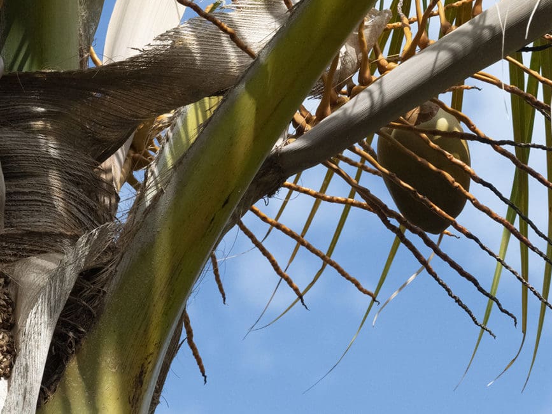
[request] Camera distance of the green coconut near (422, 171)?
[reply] I'd say 219.4 cm.
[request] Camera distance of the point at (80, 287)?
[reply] I'd say 179.6 cm.
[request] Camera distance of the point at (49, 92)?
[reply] I'd say 195.9 cm.
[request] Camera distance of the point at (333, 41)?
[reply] I'd say 175.1 cm.
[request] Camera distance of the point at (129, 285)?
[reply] I'd say 173.8 cm.
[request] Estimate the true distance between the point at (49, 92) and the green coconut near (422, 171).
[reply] roughly 62.2 cm
